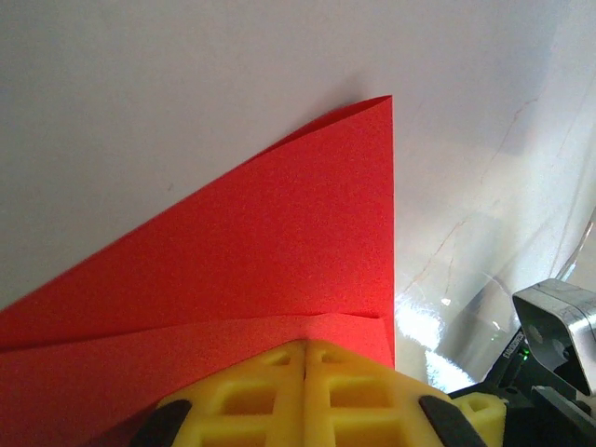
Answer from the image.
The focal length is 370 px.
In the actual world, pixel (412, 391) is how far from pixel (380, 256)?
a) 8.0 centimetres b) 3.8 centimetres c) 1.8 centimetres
b
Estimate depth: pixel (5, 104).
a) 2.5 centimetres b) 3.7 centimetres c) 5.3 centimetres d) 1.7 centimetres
b
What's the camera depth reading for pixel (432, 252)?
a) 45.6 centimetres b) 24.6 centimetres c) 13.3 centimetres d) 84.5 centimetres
c
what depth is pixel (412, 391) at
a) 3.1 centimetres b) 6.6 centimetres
b
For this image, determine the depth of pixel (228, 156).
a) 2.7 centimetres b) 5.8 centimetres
b
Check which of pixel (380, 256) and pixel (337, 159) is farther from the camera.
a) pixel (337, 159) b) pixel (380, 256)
b
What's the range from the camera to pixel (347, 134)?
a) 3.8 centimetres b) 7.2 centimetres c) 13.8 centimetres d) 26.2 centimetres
b
